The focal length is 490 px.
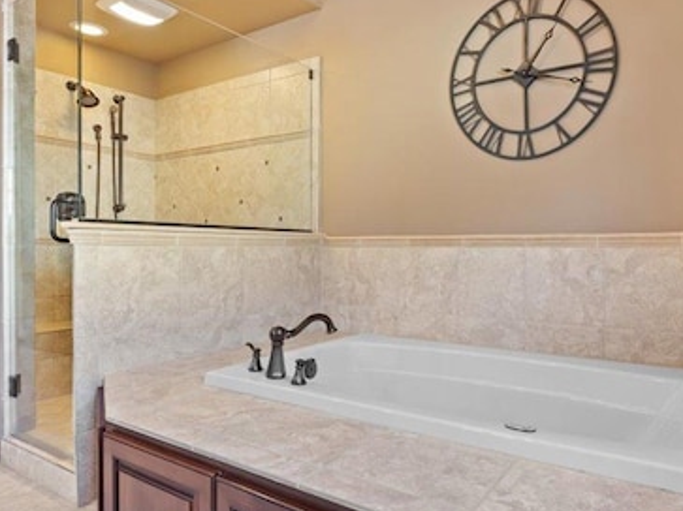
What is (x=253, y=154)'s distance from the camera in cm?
290

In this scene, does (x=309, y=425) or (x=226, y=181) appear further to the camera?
(x=226, y=181)

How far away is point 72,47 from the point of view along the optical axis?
91.0 inches

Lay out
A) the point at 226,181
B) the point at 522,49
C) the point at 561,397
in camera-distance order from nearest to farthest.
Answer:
the point at 561,397
the point at 522,49
the point at 226,181

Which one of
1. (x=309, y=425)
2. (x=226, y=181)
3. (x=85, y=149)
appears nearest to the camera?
(x=309, y=425)

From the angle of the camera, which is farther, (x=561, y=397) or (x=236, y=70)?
(x=236, y=70)

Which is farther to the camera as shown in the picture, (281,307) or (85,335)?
(281,307)

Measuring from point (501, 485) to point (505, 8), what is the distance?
1975 mm

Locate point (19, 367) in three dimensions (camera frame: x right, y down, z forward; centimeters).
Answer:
(-136, 48, 232)

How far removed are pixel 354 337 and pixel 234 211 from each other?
39.8 inches

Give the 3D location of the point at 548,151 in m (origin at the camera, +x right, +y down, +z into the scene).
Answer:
(0.88, -0.44, 1.95)

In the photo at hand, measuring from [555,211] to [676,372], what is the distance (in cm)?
76

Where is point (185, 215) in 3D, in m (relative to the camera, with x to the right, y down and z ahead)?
(-0.77, -0.21, 2.61)

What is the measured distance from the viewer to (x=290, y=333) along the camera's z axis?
1893 mm

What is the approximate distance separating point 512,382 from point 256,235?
4.31 feet

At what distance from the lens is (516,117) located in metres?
2.03

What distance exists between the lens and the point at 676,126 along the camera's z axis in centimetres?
166

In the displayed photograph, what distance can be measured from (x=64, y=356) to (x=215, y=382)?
3.12ft

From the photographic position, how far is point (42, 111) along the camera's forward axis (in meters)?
2.31

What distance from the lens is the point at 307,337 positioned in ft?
7.86

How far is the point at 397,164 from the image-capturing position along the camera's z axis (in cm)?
244

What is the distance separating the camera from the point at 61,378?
2.31 metres

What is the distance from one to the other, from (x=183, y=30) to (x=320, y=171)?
3.71 ft
